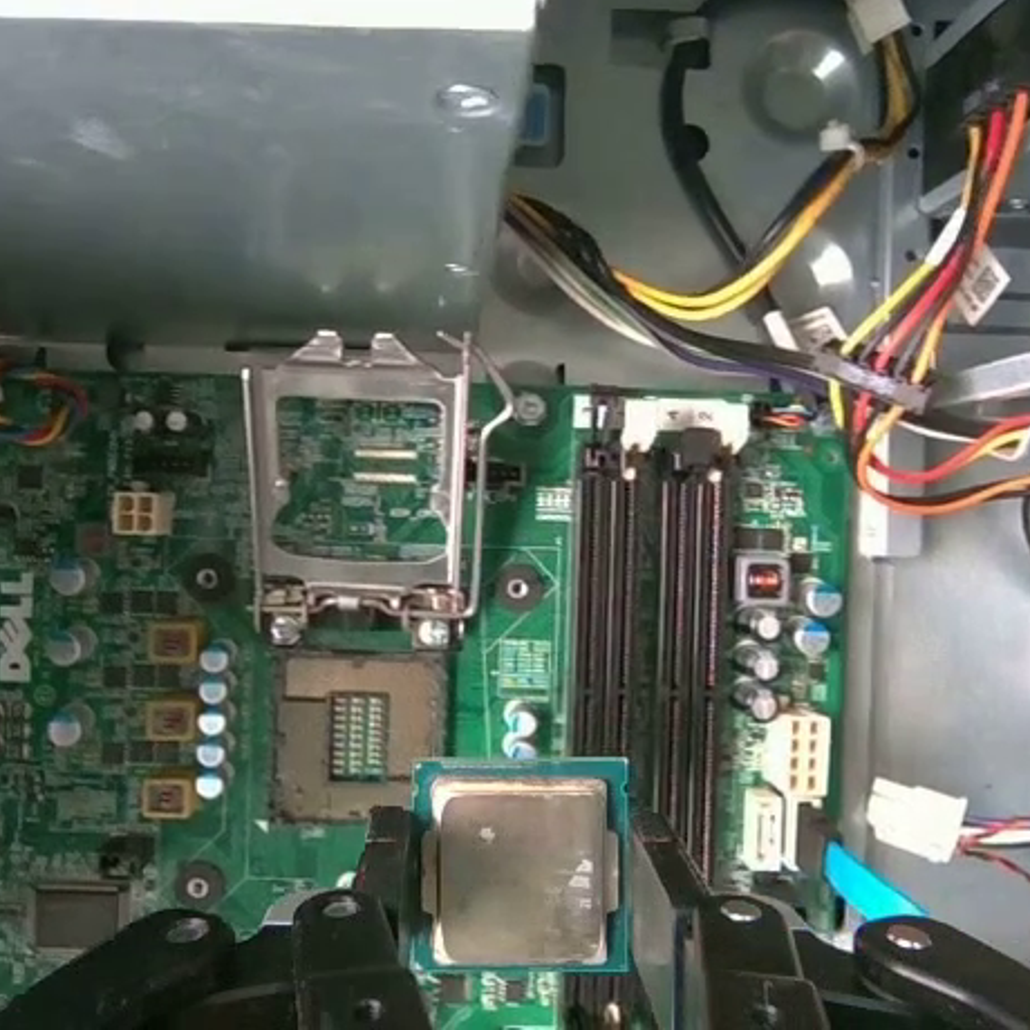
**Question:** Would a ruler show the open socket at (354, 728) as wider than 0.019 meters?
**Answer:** yes

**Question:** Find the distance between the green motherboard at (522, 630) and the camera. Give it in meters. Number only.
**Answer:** 0.216

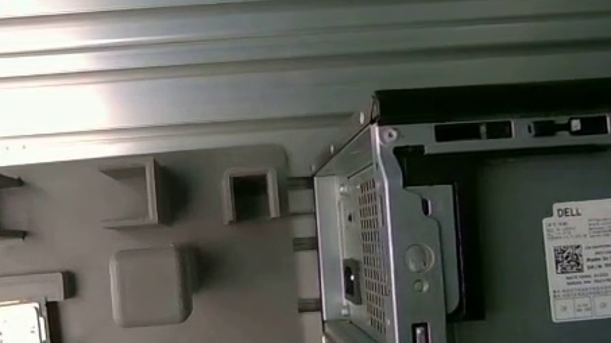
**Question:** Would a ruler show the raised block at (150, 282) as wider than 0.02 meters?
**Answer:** yes

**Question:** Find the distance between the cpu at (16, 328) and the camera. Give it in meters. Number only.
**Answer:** 0.327

